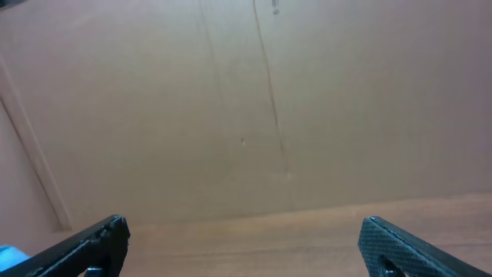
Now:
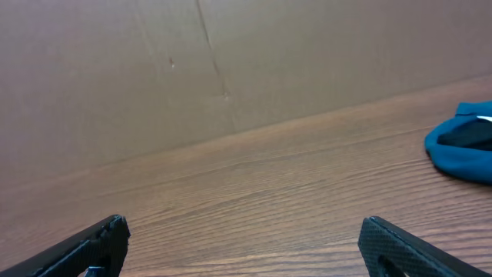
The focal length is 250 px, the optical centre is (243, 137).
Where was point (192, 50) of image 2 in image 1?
[262, 132]
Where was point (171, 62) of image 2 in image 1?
[243, 141]
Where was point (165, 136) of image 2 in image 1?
[227, 204]
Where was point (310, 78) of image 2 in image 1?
[373, 166]
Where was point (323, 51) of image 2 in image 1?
[387, 143]
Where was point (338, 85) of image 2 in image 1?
[404, 176]
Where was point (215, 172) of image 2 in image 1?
[275, 252]
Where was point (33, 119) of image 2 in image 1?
[120, 175]
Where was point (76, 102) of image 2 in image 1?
[157, 165]
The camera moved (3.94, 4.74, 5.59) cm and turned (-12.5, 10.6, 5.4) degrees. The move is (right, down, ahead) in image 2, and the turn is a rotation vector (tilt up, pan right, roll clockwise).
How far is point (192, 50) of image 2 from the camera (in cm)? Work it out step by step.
Same point in image 1: (262, 132)
Lens distortion: small
With the camera's turn undone = (262, 132) rotated by (12.5, -10.6, -5.4) degrees = (212, 77)
Parallax in y = 77 - 50 = 27 px
Pixels from centre = 77 - 137 = -60 px
Depth = (focal length * move down - pixels from centre * move ahead) / parallax = (250 * 4.74 - (-60) * 5.59) / 27 = (1185 - (-335.4)) / 27 = 1520.4 / 27 = 56.3 cm
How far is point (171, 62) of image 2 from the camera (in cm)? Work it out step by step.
Same point in image 1: (243, 141)
Lens distortion: small
With the camera's turn undone = (243, 141) rotated by (12.5, -10.6, -5.4) degrees = (193, 87)
Parallax in y = 87 - 62 = 25 px
Pixels from centre = 87 - 137 = -50 px
Depth = (focal length * move down - pixels from centre * move ahead) / parallax = (250 * 4.74 - (-50) * 5.59) / 25 = (1185 - (-279.5)) / 25 = 1464.5 / 25 = 58.6 cm
